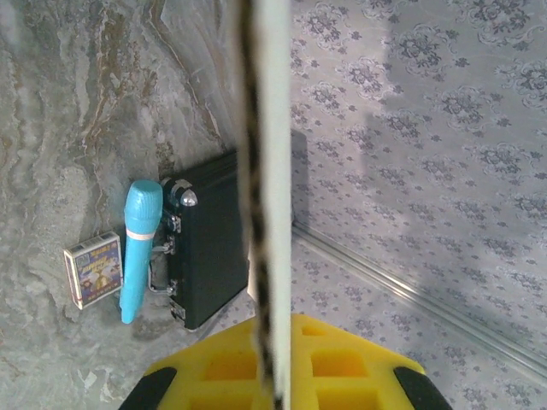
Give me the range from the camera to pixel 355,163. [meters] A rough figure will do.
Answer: Roughly 0.61m.
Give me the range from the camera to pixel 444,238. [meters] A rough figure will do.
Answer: Roughly 0.61m.
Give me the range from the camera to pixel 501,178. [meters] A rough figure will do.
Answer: Roughly 0.44m.
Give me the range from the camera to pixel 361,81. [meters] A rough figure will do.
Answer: Roughly 0.46m.
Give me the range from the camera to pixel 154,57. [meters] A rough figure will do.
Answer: Roughly 0.37m.
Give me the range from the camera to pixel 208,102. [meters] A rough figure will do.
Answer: Roughly 0.47m.
